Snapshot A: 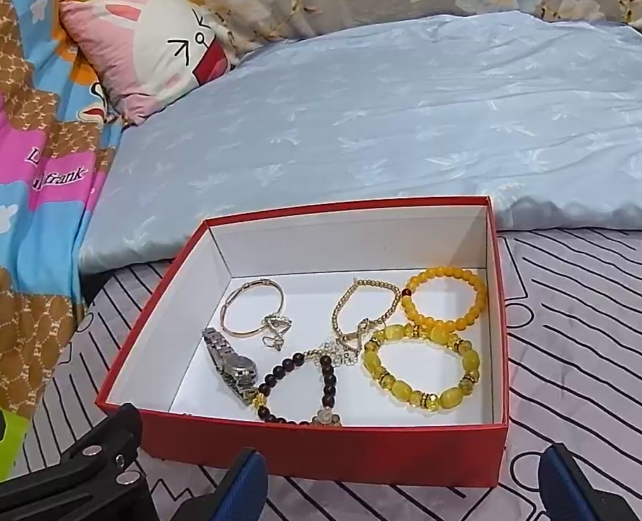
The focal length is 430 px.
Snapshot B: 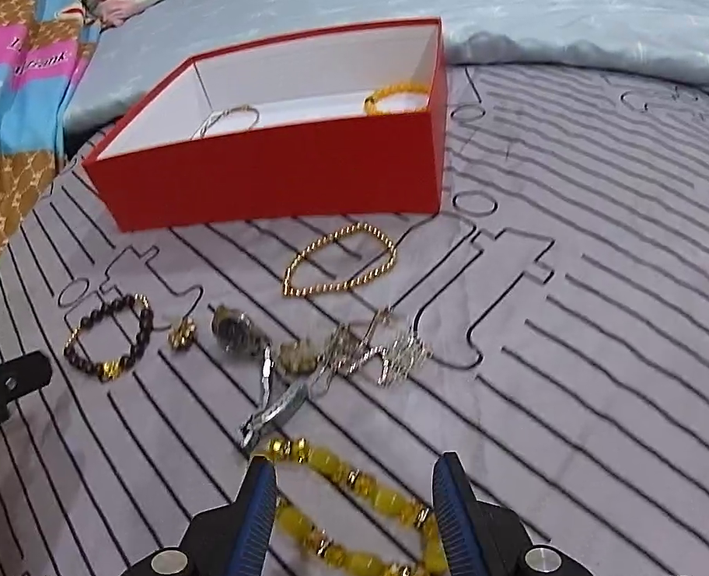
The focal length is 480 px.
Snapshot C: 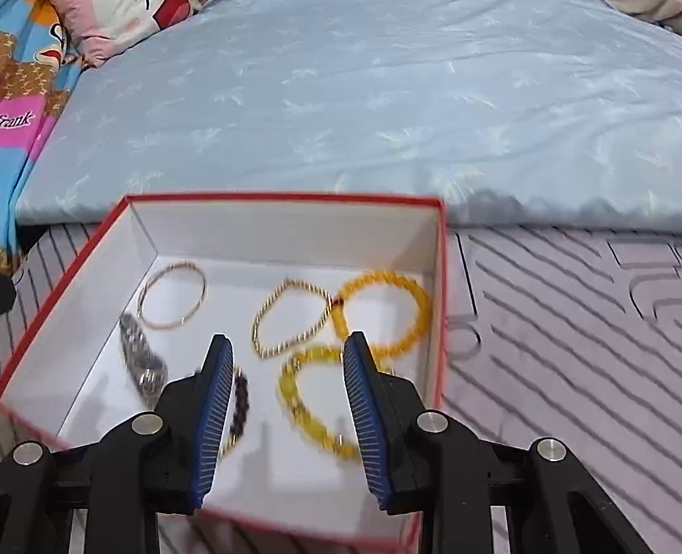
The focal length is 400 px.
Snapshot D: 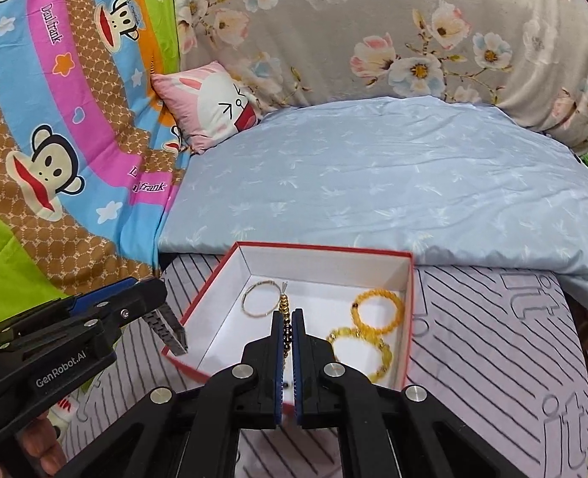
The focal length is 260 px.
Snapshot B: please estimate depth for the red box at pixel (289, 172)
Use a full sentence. From where the picture was taken, the red box at pixel (289, 172) is about 26.6cm away.
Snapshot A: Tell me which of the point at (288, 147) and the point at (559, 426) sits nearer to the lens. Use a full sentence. Of the point at (288, 147) and the point at (559, 426), the camera is closer to the point at (559, 426).
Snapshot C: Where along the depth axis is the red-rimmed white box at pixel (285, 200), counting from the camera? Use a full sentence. The z-distance from the camera to the red-rimmed white box at pixel (285, 200) is 25.1cm.
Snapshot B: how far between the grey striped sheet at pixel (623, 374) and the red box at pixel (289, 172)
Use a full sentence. Between the grey striped sheet at pixel (623, 374) and the red box at pixel (289, 172), the distance is 20.1cm.
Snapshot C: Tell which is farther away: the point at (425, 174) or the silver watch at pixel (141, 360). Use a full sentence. Seen from the camera, of the point at (425, 174) and the silver watch at pixel (141, 360) the further one is the point at (425, 174).
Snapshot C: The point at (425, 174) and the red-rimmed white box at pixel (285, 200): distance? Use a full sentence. The actual distance between the point at (425, 174) and the red-rimmed white box at pixel (285, 200) is close to 10.9cm.
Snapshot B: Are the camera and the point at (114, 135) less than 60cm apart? yes
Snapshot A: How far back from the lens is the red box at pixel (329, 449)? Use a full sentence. The picture puts the red box at pixel (329, 449) at a depth of 19.1cm.
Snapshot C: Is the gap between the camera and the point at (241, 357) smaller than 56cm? yes
